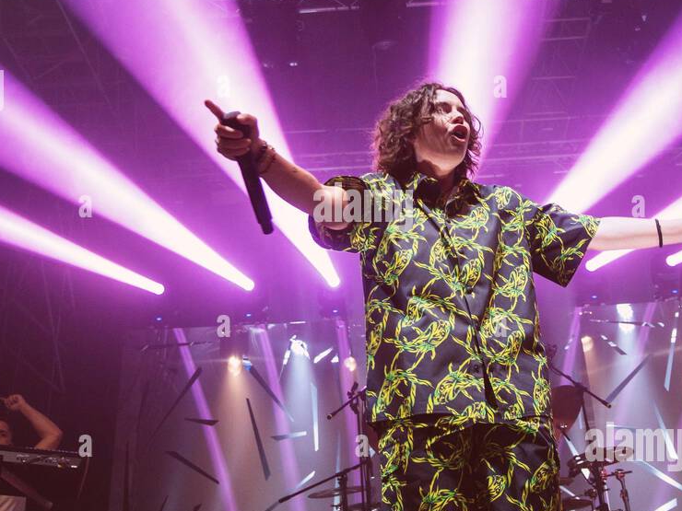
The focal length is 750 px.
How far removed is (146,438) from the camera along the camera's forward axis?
8.90 meters

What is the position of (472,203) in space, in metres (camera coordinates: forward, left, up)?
(1.92, -0.34, 0.13)

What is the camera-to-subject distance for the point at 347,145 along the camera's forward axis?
9000 mm

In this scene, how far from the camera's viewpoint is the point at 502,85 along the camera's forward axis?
735 centimetres

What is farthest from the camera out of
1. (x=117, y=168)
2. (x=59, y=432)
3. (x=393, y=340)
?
(x=117, y=168)

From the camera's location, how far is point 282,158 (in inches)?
70.3

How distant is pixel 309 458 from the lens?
343 inches

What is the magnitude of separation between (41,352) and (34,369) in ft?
0.86

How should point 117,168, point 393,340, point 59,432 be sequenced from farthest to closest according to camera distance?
point 117,168 > point 59,432 > point 393,340

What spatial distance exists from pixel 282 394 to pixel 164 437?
1463 mm

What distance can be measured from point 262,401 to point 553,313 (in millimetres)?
3771

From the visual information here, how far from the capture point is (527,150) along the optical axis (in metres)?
9.37

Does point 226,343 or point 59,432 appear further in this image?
point 226,343

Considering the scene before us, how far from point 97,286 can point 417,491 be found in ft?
25.8

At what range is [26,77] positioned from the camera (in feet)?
24.0

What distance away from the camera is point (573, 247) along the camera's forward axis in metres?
1.96

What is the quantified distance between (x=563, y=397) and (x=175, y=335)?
5440 mm

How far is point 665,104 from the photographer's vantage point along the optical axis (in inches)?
314

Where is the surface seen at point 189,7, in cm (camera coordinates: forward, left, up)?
(687, 138, 227)

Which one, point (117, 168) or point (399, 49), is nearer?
point (399, 49)

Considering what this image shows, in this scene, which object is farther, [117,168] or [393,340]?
[117,168]

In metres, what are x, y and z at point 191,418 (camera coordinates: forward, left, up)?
(8.98, 1.78, -1.94)

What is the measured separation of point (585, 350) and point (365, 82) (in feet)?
13.8
